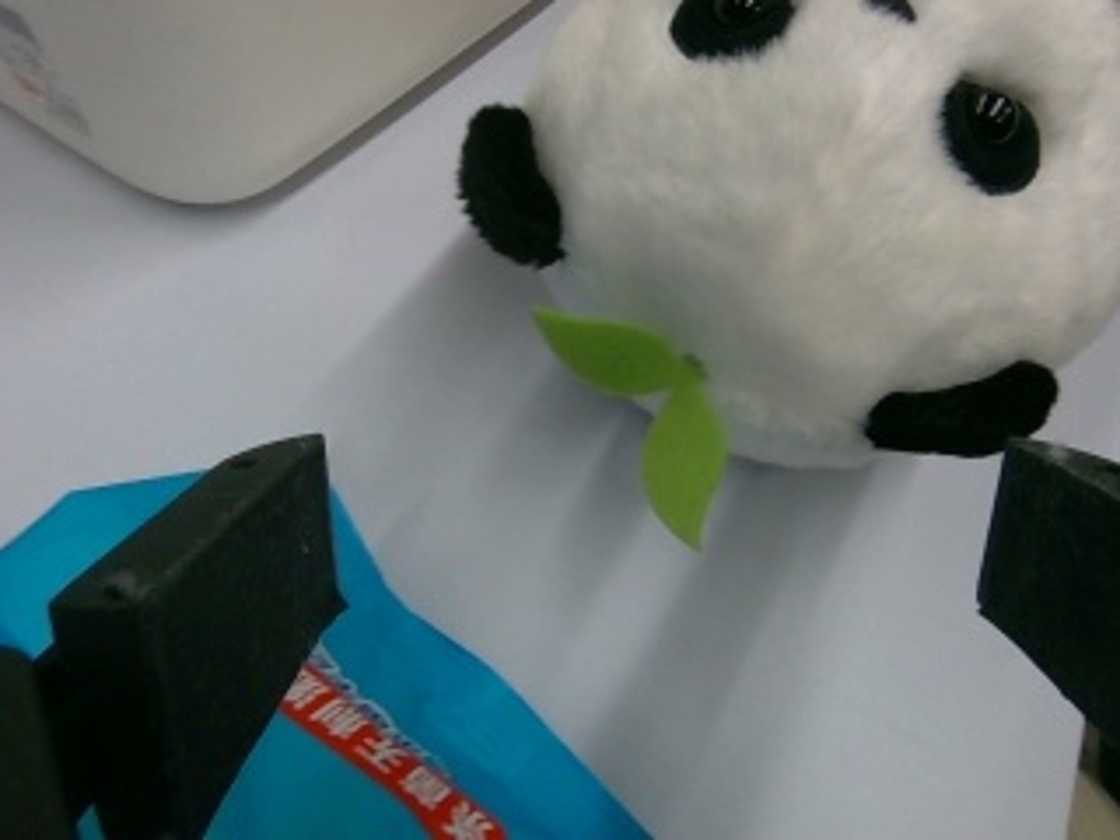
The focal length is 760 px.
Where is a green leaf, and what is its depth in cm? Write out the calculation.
Pixel: (680, 446)
Edge pixels: (665, 520), (703, 393)
Apparent size = √((703 − 665)² + (520 − 393)²) = 133 px
True size ≈ 2.7 cm
Distance from the camera = focal length × true size ÷ apparent size = 760 × 2.7 ÷ 133 = 15.4 cm
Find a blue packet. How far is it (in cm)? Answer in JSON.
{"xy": [407, 750], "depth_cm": 11.9}
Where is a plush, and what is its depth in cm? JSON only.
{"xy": [820, 190], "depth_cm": 12.9}
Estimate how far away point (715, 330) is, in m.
0.145
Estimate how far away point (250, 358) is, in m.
0.206
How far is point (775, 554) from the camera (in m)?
0.194
